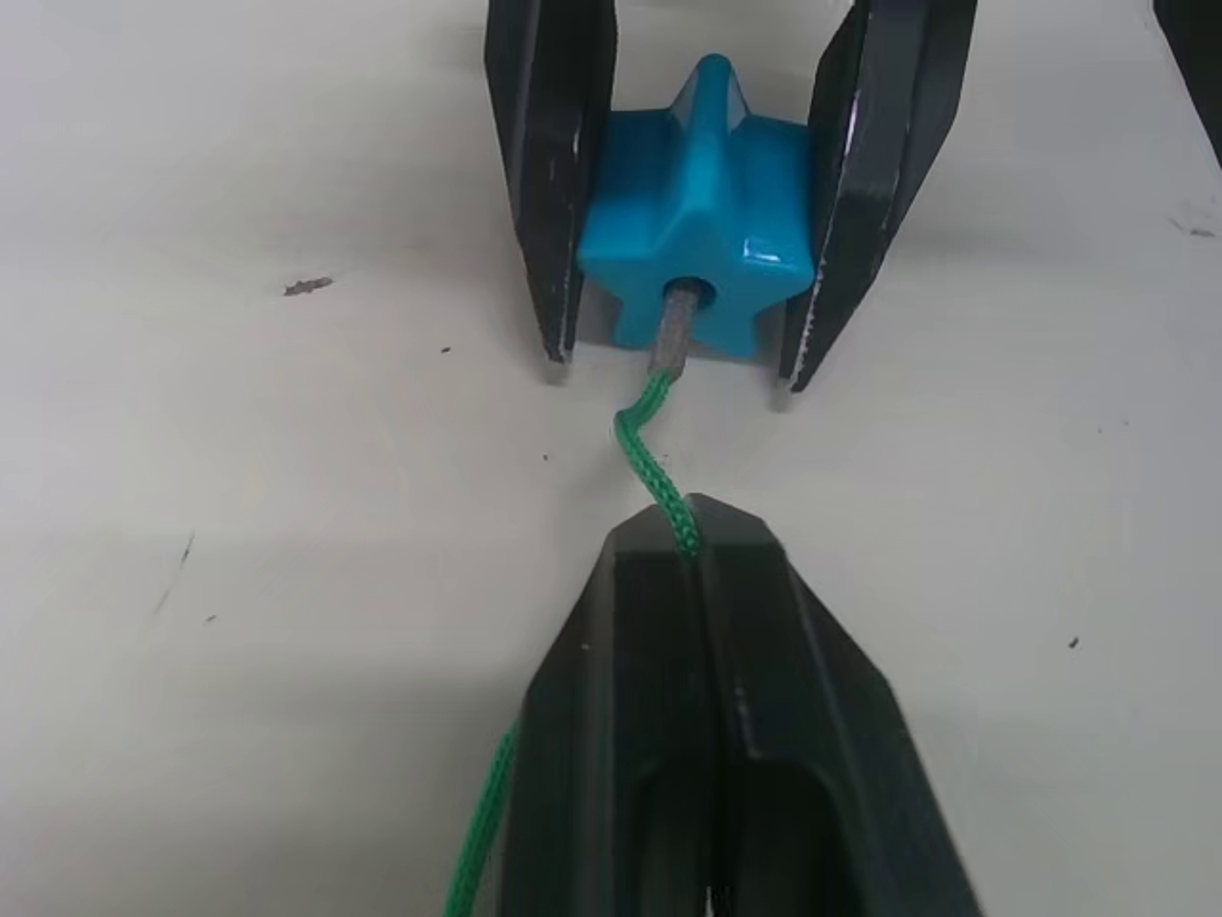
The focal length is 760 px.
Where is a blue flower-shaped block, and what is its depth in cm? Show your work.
Location: (701, 190)
Opposite edges: (595, 194), (808, 213)
Span in pixels = √((808 − 595)² + (213 − 194)²) = 214 px
True span ≈ 2.9 cm
Distance from the camera = focal length × true span ÷ span in pixels = 760 × 2.9 ÷ 214 = 10.3 cm
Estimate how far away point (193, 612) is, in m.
0.09
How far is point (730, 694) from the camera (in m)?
0.06
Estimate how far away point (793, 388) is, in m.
0.11
